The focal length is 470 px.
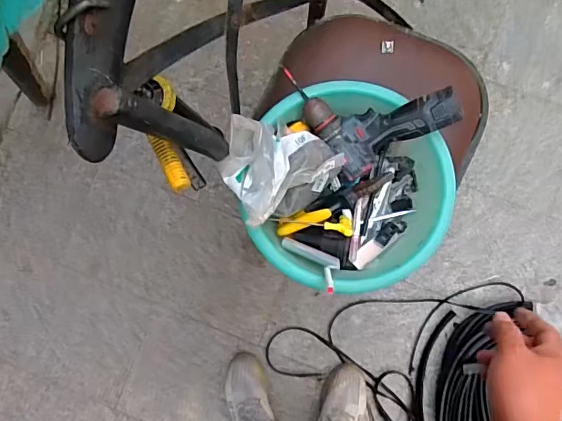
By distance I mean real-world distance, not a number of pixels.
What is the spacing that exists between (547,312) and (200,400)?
2.838 ft

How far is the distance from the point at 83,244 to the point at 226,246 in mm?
387

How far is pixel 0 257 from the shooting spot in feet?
4.194

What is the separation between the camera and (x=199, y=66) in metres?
1.294

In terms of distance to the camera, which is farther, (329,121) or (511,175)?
(511,175)

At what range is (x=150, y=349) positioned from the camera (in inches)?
48.94

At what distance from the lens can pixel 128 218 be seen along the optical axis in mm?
1288

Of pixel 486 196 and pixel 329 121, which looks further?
pixel 486 196

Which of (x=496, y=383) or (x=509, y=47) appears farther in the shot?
(x=509, y=47)

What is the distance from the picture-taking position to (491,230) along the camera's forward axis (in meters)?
1.238

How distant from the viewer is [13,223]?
1289 mm

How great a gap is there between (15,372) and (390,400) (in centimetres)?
98.9

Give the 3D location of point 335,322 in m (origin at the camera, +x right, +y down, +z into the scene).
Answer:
(0.144, 0.294, 1.224)

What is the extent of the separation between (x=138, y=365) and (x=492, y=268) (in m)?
0.971

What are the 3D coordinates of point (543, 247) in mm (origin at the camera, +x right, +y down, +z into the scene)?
(698, 99, 1241)

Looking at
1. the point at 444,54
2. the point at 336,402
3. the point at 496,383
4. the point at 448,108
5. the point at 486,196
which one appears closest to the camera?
the point at 496,383

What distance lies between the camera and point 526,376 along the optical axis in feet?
1.444

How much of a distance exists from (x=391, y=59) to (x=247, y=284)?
0.693 m

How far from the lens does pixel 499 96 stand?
129.4 centimetres

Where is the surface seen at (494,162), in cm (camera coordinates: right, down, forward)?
(57.6, -12.8, 125.9)

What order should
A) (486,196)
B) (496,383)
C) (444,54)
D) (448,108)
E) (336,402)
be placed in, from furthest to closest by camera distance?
(486,196), (336,402), (444,54), (448,108), (496,383)

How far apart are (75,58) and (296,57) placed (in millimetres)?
478

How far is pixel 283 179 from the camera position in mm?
637
